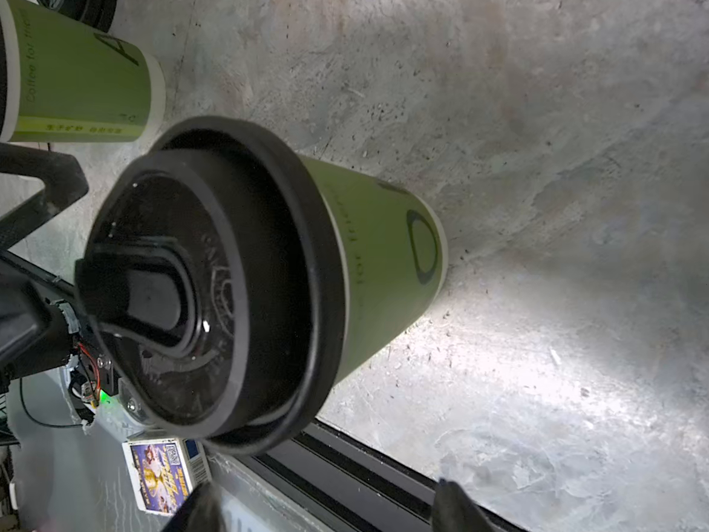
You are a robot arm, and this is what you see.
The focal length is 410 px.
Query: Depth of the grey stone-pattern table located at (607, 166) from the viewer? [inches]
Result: Around 6.0 inches
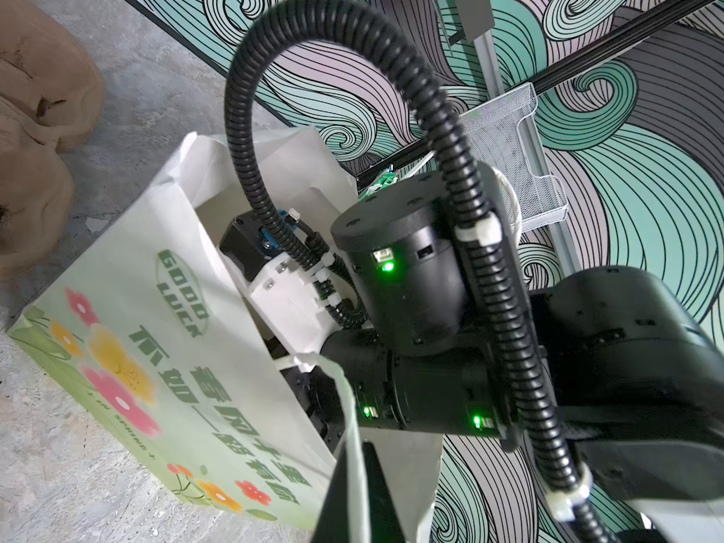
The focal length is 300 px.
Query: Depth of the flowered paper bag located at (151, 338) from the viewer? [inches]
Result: Around 5.5 inches
